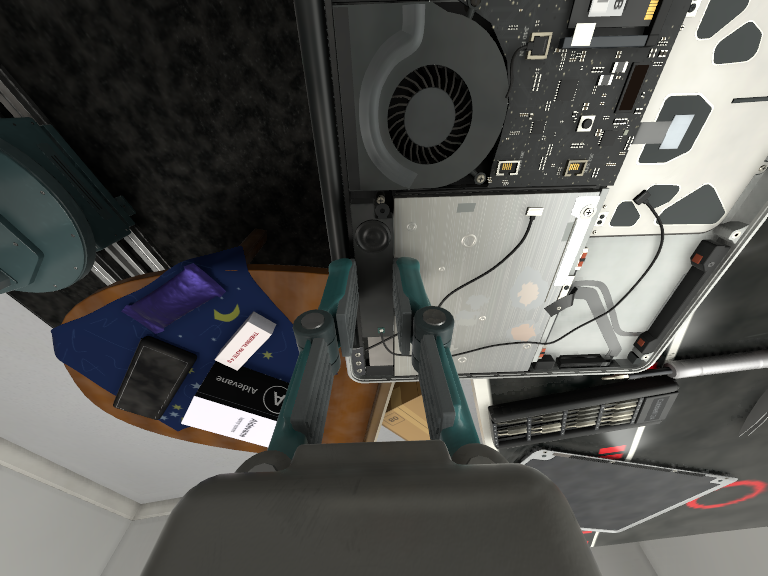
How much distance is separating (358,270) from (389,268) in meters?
0.016

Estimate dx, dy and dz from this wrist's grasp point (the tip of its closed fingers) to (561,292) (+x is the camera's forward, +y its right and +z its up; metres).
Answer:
(0.033, 0.112, 0.000)

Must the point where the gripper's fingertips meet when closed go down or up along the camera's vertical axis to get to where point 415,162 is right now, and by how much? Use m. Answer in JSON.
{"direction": "up", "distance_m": 0.060}

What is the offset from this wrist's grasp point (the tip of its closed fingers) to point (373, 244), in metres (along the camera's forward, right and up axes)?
(-0.003, -0.001, 0.024)

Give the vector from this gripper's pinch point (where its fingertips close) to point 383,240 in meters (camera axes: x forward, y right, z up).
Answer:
(-0.004, 0.004, 0.026)

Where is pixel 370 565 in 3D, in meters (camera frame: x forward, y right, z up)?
(0.040, -0.002, -0.040)

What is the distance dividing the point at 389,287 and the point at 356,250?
2.8 centimetres

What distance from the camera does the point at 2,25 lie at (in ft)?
2.123

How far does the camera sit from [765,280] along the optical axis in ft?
0.635

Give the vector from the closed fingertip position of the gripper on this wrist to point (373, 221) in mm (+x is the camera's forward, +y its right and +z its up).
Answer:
(-10, 0, 33)

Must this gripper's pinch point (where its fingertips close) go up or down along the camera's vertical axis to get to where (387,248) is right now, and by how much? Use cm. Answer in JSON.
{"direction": "up", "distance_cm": 2.2}

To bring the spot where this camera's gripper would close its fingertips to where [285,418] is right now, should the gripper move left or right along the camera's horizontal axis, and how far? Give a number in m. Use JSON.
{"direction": "left", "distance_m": 0.022}

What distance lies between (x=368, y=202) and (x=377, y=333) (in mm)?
79

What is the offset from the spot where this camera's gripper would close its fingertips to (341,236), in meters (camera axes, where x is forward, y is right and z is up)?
(0.010, -0.018, 0.030)

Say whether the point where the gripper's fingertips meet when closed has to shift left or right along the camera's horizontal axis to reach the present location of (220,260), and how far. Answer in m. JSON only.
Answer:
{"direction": "left", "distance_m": 0.259}

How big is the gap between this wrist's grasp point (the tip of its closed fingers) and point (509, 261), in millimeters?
80

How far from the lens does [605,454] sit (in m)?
0.332

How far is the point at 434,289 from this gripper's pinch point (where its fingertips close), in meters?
0.045

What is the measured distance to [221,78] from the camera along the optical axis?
713 millimetres

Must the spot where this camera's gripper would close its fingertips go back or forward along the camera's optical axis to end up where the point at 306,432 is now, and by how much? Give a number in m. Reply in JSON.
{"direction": "back", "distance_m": 0.060}
